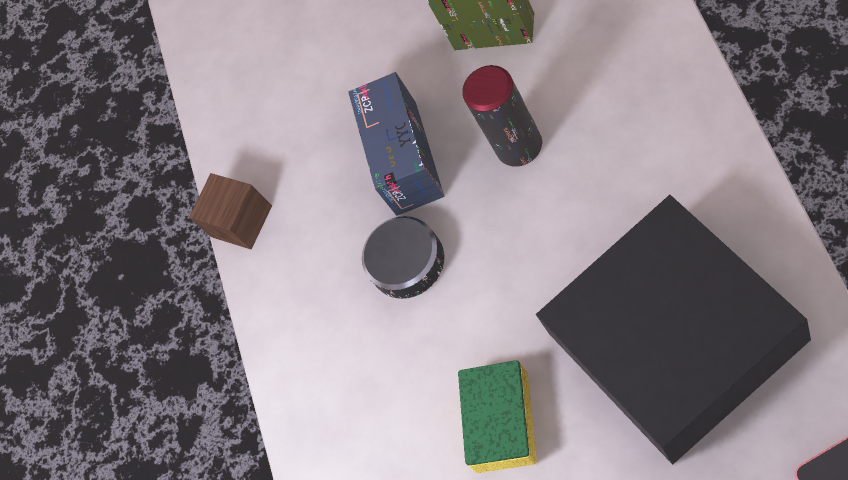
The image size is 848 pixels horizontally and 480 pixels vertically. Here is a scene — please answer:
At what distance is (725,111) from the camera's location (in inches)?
55.12

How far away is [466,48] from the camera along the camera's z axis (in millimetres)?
1533

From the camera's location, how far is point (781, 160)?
2.009 metres

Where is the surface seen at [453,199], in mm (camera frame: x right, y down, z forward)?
(32, -44, 1462)

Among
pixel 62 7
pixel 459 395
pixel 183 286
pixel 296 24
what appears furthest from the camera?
pixel 62 7

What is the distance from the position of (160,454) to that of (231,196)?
31.31 inches

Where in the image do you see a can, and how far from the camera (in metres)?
(502, 115), 1.352 metres

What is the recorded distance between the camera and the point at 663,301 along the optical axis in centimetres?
127.4

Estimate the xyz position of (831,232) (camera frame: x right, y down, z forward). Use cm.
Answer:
(59.3, -1.1, 194.0)

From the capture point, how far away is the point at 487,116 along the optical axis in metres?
1.350

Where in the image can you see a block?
[230,211]

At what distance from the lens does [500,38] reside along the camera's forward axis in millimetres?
1507

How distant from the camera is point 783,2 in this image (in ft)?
6.941

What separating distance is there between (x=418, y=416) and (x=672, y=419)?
10.89 inches

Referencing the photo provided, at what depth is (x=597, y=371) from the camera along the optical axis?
1267 millimetres

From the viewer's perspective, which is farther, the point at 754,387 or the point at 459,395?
the point at 459,395

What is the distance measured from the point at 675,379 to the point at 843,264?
2.544ft

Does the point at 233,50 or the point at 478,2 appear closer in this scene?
the point at 478,2

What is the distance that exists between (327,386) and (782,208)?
0.505 metres
